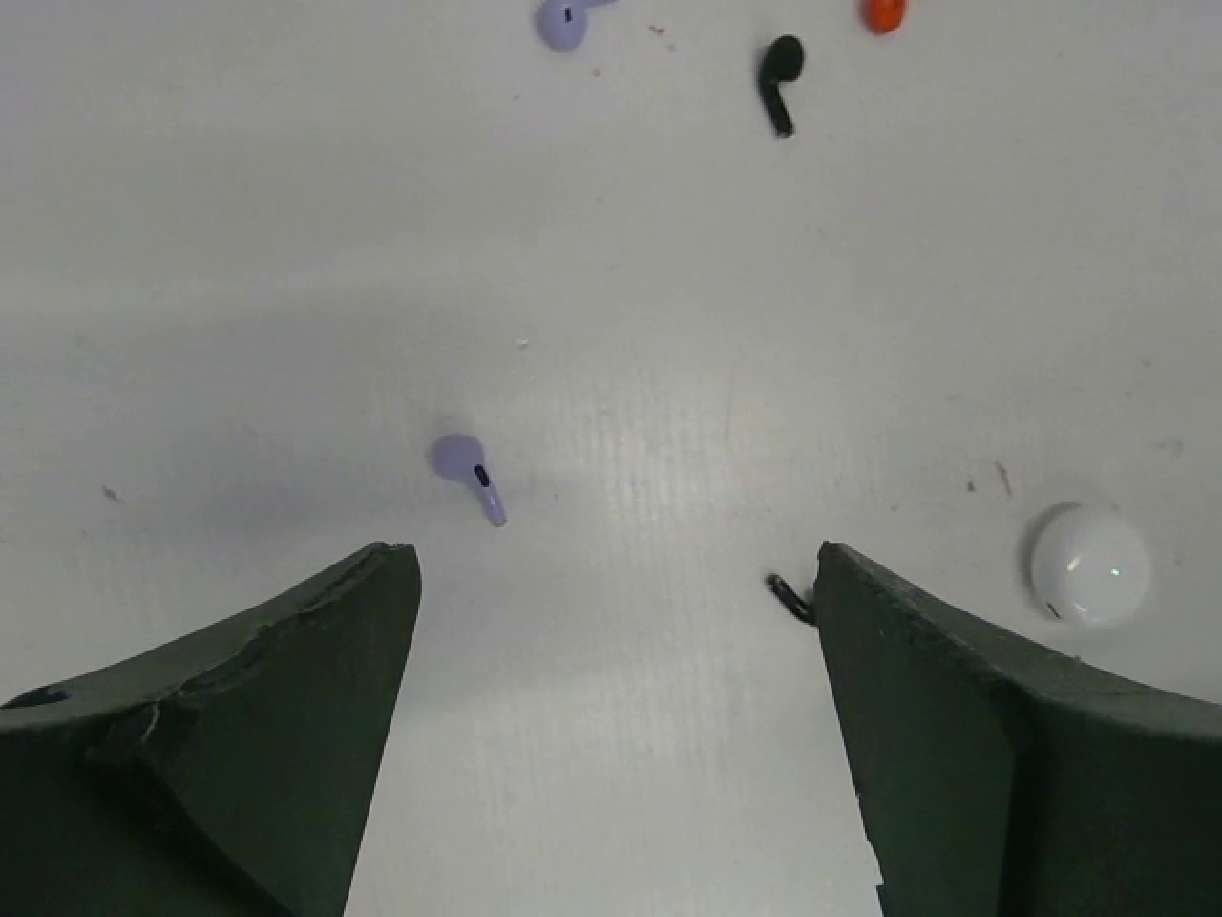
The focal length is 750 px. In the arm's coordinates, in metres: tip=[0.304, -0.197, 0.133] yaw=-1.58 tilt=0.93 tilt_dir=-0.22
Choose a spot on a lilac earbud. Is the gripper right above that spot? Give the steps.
Lilac earbud: pixel (455, 453)
Spot straight below the gripper: (528, 524)
Gap right in the picture ~ -0.024 m
Gap up in the picture ~ 0.024 m
Picture right, in the arm's axes = (cos(yaw), sin(yaw)) = (cos(-1.58), sin(-1.58)) = (-0.009, -1.000)
Picture up, in the arm's axes = (-sin(yaw), cos(yaw)) = (1.000, -0.009)
Move = gap right * picture right + gap up * picture up = -0.024 * (-0.009, -1.000) + 0.024 * (1.000, -0.009) = (0.024, 0.024) m
Goal = tip + move = (0.304, -0.197) + (0.024, 0.024) = (0.328, -0.173) m
Distance to move = sqrt(0.024**2 + 0.024**2) = 0.034 m
Lined up (within 0.02 m)? 0.034 >= 0.02, so no
